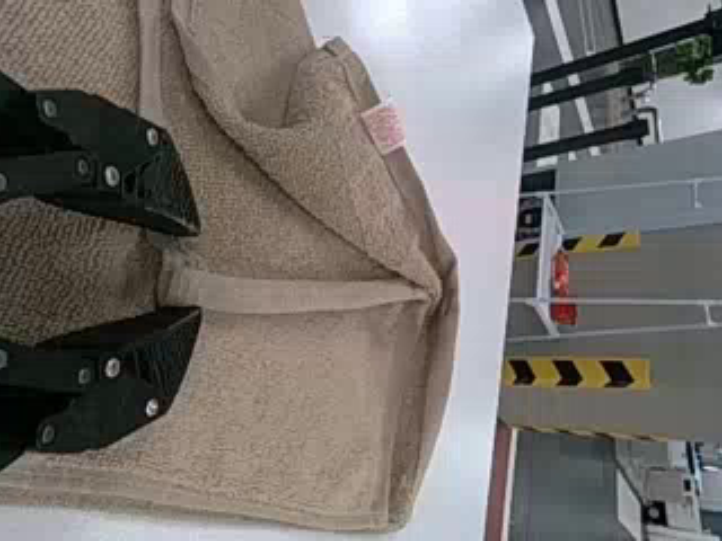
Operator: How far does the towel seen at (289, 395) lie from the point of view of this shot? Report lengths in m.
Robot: 0.244 m
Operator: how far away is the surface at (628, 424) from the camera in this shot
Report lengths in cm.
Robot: 225.5 cm
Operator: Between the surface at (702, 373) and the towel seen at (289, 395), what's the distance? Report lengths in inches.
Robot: 78.0 in
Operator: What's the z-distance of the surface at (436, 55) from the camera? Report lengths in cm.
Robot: 45.8 cm
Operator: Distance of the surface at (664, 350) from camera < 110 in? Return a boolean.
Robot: True
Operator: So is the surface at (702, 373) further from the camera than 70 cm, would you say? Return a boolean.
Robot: True
